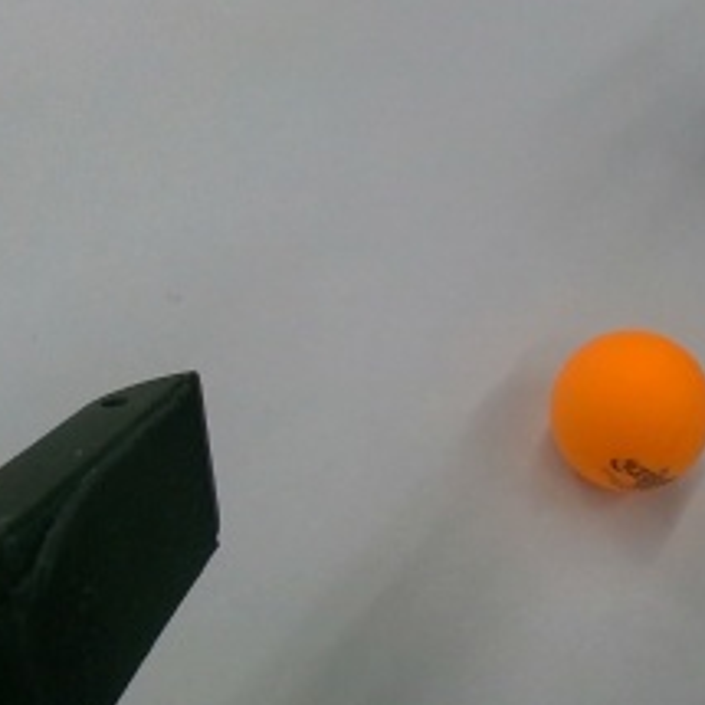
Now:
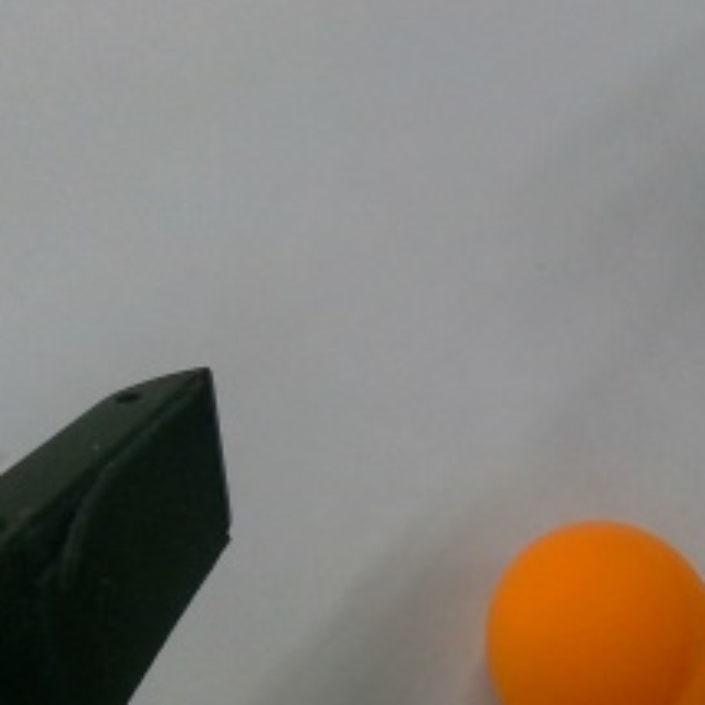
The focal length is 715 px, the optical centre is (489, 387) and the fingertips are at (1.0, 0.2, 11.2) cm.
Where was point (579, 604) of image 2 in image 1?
[620, 370]
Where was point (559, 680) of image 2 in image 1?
[608, 418]
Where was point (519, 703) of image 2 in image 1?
[578, 440]
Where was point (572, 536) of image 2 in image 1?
[610, 337]
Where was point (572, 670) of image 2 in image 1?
[617, 410]
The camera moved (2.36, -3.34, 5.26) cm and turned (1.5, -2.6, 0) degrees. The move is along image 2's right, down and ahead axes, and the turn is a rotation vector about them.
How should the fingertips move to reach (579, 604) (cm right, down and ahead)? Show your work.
In image 1: (620, 370)
Lens distortion: small
Without the rotation = (620, 370) rotated by (-1.5, 2.6, 0) degrees = (654, 389)
Parallax in y = 389 - 604 = -215 px
Pixels from centre = 389 - 387 = 2 px
Depth = (focal length * move down - pixels from centre * move ahead) / parallax = (715 * (-3.34) - 2 * 5.26) / (-215) = (-2388.1 - 10.52) / (-215) = -2398.62 / (-215) = 11.2 cm
Right of the camera = (x - centre x) * depth / focal length = (579 - 489) * 11.2 / 715 = 1.4 cm
Down from the camera = (y - centre y) * depth / focal length = (604 - 387) * 11.2 / 715 = 3.4 cm
Offset = (right, down, depth) - fingertips = (1.4, 3.4, 11.2) - (1.0, 0.2, 11.2) = (0.4, 3.2, 0.0) cm
Between the fingers? no
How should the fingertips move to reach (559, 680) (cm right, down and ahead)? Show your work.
In image 1: (608, 418)
Lens distortion: small
Without the rotation = (608, 418) rotated by (-1.5, 2.6, 0) degrees = (642, 437)
Parallax in y = 437 - 680 = -243 px
Pixels from centre = 437 - 387 = 50 px
Depth = (focal length * move down - pixels from centre * move ahead) / parallax = (715 * (-3.34) - 50 * 5.26) / (-243) = (-2388.1 - 263) / (-243) = -2651.1 / (-243) = 10.9 cm
Right of the camera = (x - centre x) * depth / focal length = (559 - 489) * 10.9 / 715 = 1.1 cm
Down from the camera = (y - centre y) * depth / focal length = (680 - 387) * 10.9 / 715 = 4.5 cm
Offset = (right, down, depth) - fingertips = (1.1, 4.5, 10.9) - (1.0, 0.2, 11.2) = (0.1, 4.3, -0.3) cm
Between the fingers? no
